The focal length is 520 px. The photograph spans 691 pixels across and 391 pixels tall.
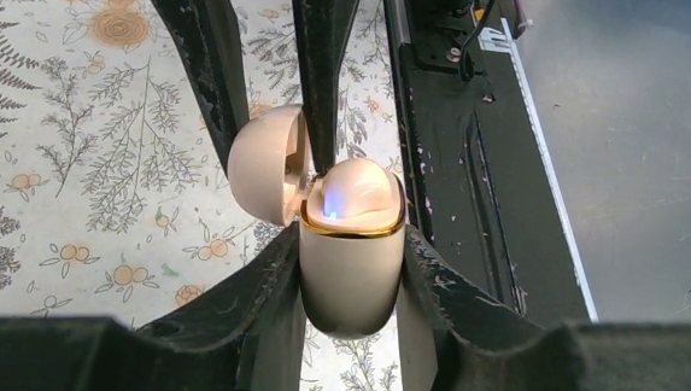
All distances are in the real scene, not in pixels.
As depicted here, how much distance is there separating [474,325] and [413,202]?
13.38 inches

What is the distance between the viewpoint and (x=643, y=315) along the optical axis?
0.408 m

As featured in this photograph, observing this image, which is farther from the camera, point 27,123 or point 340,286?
point 27,123

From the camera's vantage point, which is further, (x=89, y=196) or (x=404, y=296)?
(x=89, y=196)

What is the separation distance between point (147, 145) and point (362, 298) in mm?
314

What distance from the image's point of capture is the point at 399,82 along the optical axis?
481 millimetres

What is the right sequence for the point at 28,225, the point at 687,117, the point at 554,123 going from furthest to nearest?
1. the point at 687,117
2. the point at 554,123
3. the point at 28,225

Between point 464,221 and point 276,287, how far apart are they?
1.090 ft

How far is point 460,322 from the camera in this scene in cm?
7.8

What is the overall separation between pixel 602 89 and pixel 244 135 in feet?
1.716

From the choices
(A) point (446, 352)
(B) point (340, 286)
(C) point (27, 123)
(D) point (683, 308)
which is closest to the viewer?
(A) point (446, 352)

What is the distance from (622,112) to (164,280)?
1.524ft

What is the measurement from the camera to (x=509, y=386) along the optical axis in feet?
0.154

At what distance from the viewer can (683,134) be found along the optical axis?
0.531 m

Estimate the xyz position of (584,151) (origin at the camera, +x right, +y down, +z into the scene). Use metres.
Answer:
(0.225, -0.042, 0.481)

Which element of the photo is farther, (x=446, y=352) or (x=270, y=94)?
(x=270, y=94)

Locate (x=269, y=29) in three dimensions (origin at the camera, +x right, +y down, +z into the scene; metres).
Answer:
(-0.068, -0.149, 0.461)

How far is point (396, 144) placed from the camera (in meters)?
0.433

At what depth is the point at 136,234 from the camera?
0.344 meters

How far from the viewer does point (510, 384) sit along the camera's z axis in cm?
4.7

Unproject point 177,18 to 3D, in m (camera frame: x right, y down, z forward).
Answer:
(-0.036, -0.038, 0.110)

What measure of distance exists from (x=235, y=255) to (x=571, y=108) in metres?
0.359

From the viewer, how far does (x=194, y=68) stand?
116 millimetres
